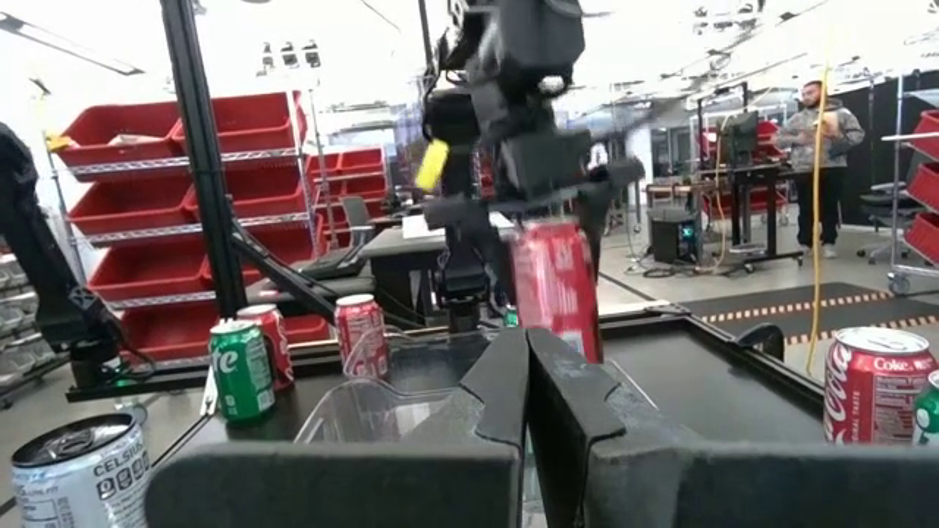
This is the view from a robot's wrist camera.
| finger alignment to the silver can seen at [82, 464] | left 21.9 cm and down 12.9 cm |
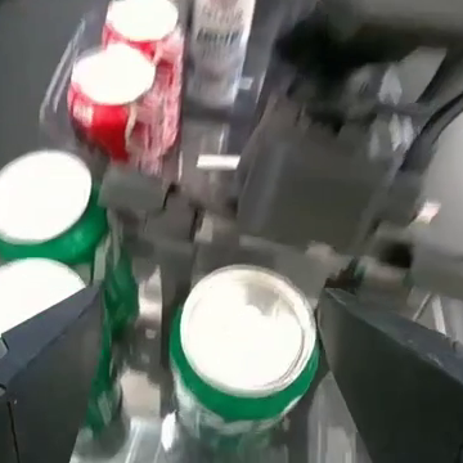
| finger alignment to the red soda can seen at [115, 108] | left 4.9 cm and up 4.1 cm |
